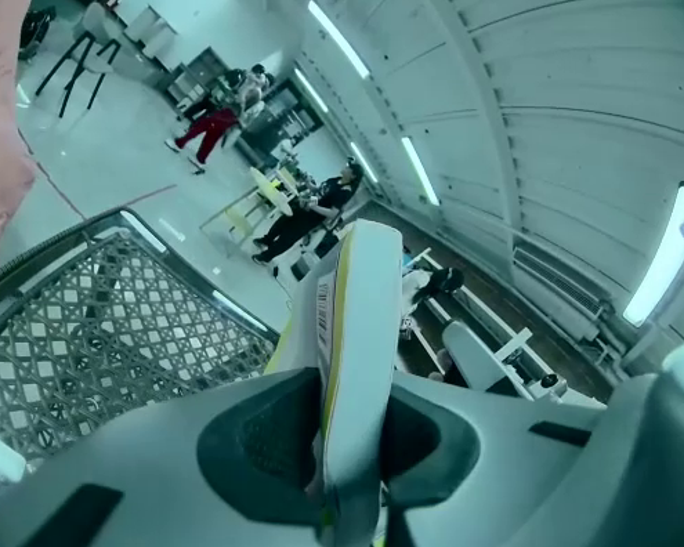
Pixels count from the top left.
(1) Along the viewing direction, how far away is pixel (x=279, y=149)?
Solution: 4659 mm.
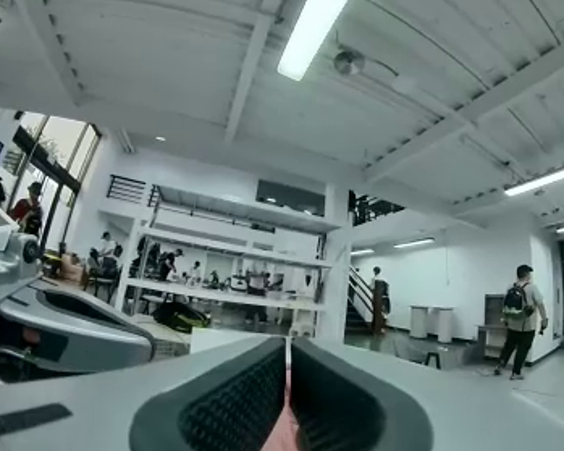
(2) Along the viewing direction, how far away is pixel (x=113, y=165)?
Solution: 7219 mm.
